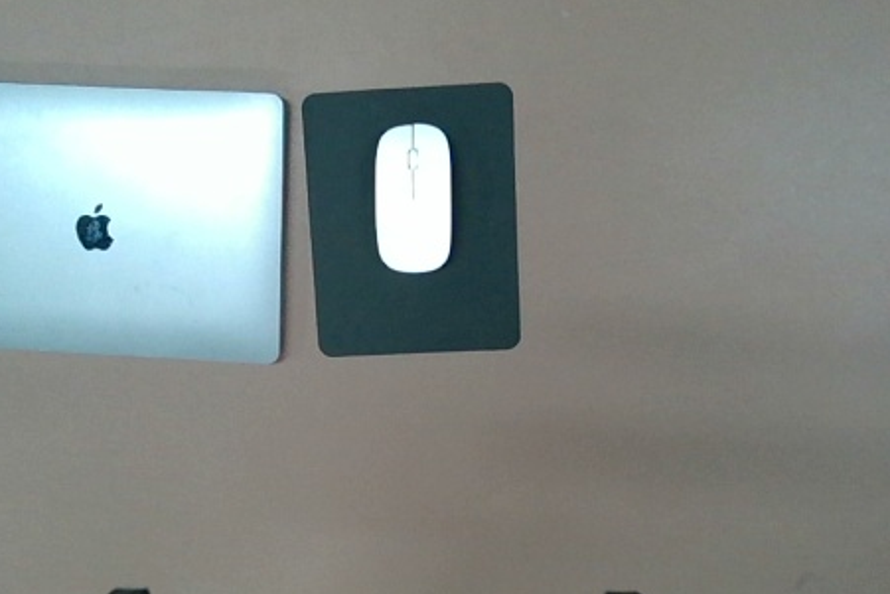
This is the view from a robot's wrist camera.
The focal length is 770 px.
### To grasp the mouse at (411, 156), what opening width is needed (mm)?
approx. 58 mm

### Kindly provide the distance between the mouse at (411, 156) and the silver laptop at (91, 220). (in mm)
approx. 259 mm

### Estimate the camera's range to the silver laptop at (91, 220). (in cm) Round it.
approx. 61 cm

